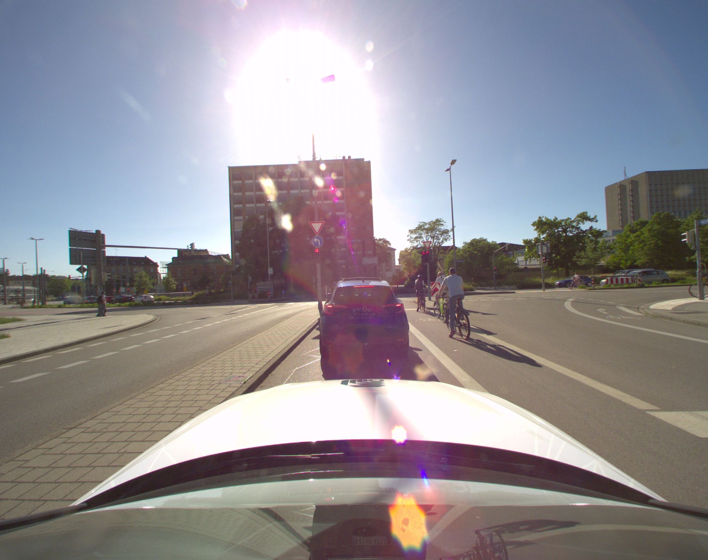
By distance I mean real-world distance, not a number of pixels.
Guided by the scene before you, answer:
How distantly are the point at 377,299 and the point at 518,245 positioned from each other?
263ft

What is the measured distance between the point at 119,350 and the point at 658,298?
21.6 metres

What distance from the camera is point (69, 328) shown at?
41.0ft

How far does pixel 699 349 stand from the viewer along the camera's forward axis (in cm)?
531

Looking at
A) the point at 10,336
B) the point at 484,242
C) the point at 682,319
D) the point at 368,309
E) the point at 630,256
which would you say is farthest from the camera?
the point at 630,256

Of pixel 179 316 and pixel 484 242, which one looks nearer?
pixel 179 316

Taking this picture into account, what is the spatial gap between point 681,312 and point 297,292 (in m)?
49.1

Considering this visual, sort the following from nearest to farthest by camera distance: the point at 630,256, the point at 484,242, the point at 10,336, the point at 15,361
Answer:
the point at 15,361, the point at 10,336, the point at 484,242, the point at 630,256

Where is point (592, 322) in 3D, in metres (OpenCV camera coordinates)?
(7.62, 1.41, 8.63)

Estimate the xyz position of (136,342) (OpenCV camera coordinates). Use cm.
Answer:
(-661, 189, 788)

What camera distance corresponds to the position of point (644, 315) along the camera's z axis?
9564mm

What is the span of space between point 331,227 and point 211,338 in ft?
162

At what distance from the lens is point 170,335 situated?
28.5 ft

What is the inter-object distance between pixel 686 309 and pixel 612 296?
5.06m

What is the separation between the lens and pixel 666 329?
7.28 meters

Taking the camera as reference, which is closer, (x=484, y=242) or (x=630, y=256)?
(x=484, y=242)

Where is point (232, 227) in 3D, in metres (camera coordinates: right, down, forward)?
(-37.94, -15.08, 79.31)

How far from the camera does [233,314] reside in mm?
15153

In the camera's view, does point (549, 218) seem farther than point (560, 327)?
Yes

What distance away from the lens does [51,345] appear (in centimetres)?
784

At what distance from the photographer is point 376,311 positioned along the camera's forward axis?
4992 mm

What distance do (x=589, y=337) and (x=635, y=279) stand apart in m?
24.5

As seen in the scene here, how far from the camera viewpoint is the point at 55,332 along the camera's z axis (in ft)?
37.7
